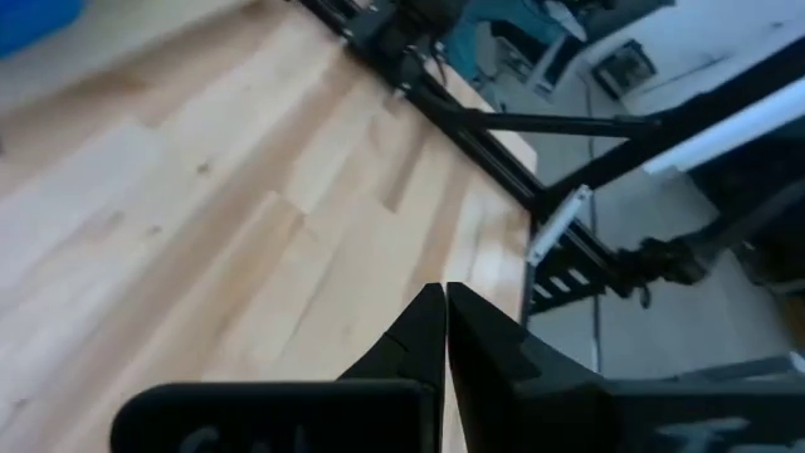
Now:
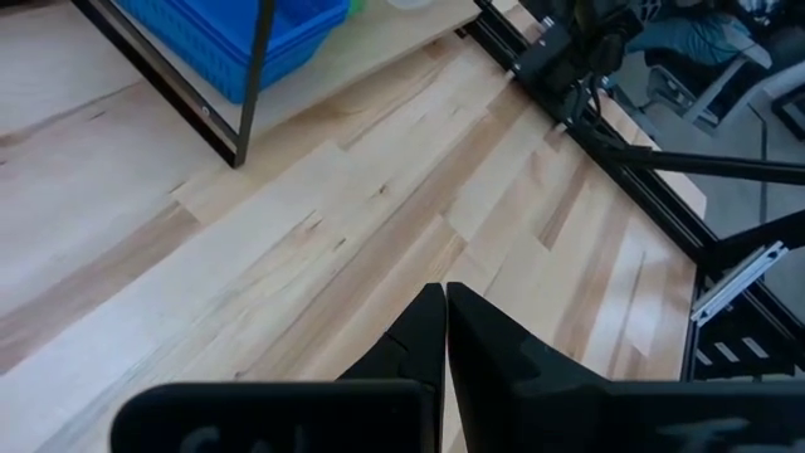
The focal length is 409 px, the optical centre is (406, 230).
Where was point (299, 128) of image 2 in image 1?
[84, 104]
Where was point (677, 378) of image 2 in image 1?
[518, 315]
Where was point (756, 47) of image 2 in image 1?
[572, 21]
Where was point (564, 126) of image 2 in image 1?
[401, 91]
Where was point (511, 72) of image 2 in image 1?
[343, 38]
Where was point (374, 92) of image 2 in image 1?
[183, 60]
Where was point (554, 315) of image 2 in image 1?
[402, 275]
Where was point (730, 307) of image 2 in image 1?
[557, 245]
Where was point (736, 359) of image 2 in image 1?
[567, 288]
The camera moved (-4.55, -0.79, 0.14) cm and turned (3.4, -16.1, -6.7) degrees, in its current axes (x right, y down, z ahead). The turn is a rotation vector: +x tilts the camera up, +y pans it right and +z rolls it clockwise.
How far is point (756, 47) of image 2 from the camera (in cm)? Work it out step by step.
Match in image 1: (572, 21)
Lens distortion: small
Without the rotation = (572, 21) rotated by (-3.4, 16.1, 6.7) degrees = (747, 47)
Shift in x = 747 - 756 = -9 px, too small to triangulate
Depth ~ 162.0 cm
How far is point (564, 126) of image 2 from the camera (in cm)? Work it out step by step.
Match in image 1: (401, 91)
Lens distortion: small
Without the rotation = (401, 91) rotated by (-3.4, 16.1, 6.7) degrees = (533, 120)
Shift in x = 533 - 564 = -31 px
Pixels from centre = 533 - 406 = 127 px
Depth = (focal length * move right - pixels from centre * move ahead) / shift = (409 * (-4.55) - 127 * 0.14) / (-31) = (-1860.95 - 17.78) / (-31) = -1878.73 / (-31) = 60.6 cm
